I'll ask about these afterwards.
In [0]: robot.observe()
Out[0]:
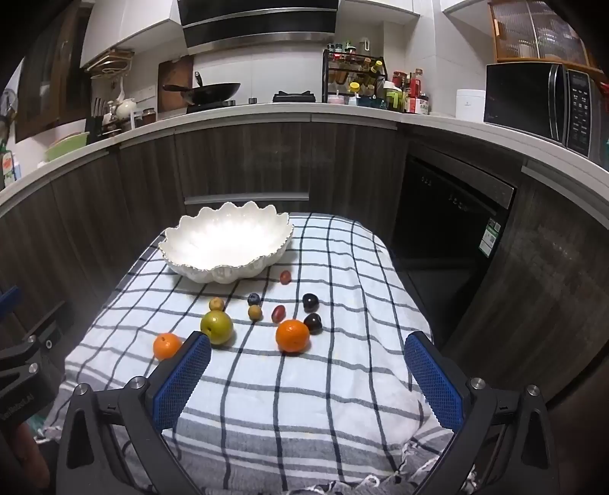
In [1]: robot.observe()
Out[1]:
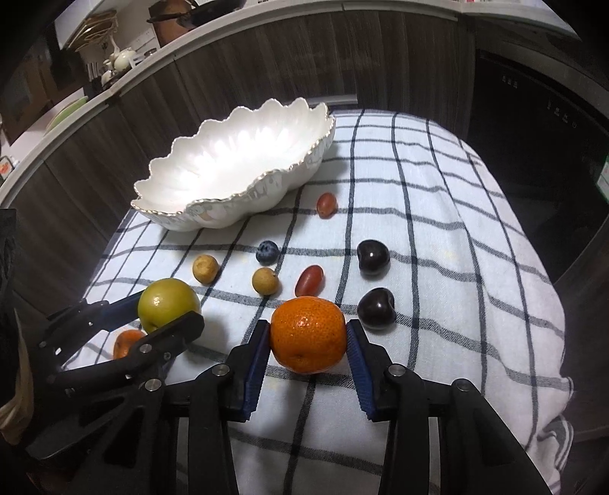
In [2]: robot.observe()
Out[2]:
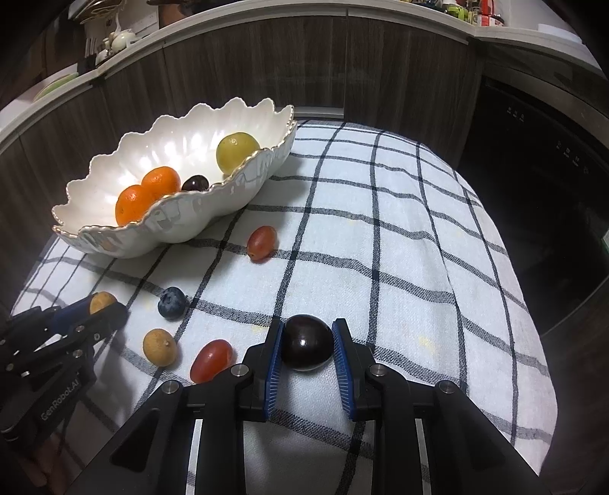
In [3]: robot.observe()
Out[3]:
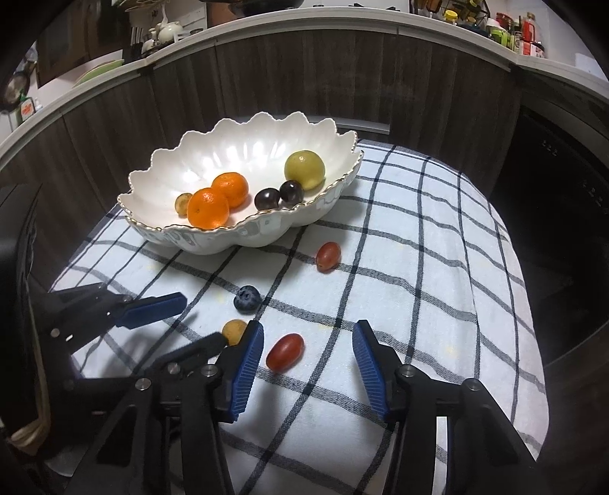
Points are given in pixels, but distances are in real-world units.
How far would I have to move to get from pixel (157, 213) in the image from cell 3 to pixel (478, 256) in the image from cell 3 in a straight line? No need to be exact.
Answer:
36 cm
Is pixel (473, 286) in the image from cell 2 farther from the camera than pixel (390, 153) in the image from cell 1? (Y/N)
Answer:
N
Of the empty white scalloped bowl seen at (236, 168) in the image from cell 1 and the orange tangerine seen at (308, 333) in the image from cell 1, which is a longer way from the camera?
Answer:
the empty white scalloped bowl
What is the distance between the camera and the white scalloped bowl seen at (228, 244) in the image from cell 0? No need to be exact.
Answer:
52 cm
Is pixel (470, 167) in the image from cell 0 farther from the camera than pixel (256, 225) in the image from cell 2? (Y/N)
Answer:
Y
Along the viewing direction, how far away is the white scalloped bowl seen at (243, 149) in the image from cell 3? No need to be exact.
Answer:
33 cm
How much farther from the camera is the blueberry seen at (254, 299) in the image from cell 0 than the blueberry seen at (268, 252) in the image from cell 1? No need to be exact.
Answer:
17 cm
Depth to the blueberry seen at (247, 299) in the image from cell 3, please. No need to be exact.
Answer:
17 cm
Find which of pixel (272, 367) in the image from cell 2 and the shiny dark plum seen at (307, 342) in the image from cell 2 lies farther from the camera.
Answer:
the shiny dark plum seen at (307, 342) in the image from cell 2
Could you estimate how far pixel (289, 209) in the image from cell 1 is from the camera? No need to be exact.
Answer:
25 cm
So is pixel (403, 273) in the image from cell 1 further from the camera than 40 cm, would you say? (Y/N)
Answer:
N
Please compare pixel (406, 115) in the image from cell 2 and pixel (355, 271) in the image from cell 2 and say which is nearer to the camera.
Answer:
pixel (355, 271) in the image from cell 2
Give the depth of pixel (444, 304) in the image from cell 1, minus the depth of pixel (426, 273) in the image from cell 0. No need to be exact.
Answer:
-59 cm
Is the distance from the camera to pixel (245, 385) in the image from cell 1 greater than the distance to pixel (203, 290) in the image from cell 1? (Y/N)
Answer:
N
